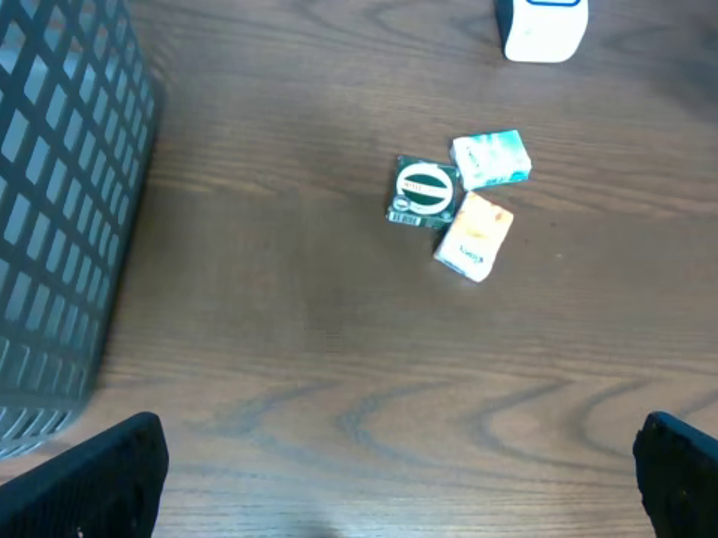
1. open gripper how much for the teal packet at (491,160) (cm)? Answer in a sentence.
The teal packet at (491,160) has a width of 7.4 cm.
2. Measure the straight-line distance from the teal packet at (491,160) to the white scanner at (543,29). Report lengths in cm. Answer in a sentence.
The 3D distance between the teal packet at (491,160) and the white scanner comes to 18.2 cm.
3. Could you tell me how far apart the orange packet at (476,236) and the round dark-green tin at (424,192) really are (cm)? Answer in a sentence.
The real-world distance between the orange packet at (476,236) and the round dark-green tin is approximately 6.8 cm.
